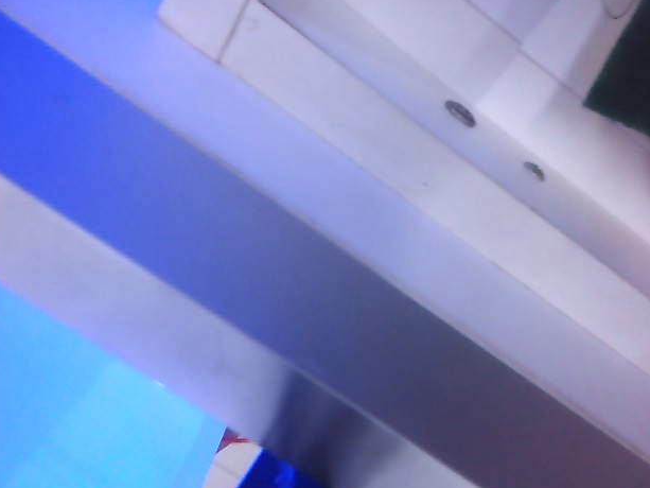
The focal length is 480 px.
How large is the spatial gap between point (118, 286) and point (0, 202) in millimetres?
21

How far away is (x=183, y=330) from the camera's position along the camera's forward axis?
0.256 ft

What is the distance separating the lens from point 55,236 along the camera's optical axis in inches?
2.99

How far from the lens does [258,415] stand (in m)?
0.08

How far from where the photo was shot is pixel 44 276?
8.0cm

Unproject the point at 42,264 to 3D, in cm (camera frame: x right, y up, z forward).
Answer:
(-4.5, -0.3, 7.9)

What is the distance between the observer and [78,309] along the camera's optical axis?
0.265 ft

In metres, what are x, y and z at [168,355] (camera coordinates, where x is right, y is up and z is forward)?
(-0.026, -0.019, 0.081)

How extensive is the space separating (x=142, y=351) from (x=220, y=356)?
0.01 meters

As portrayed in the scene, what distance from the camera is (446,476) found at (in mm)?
77

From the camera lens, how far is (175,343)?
0.261ft

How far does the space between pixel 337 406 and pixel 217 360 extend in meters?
0.02

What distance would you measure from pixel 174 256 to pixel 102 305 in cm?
1.5

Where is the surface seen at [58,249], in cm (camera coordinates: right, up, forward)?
(-4.2, -0.1, 7.7)

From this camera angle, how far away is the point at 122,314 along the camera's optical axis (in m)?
0.08

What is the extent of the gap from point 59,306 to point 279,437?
0.04m

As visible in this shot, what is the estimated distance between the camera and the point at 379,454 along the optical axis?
0.254ft
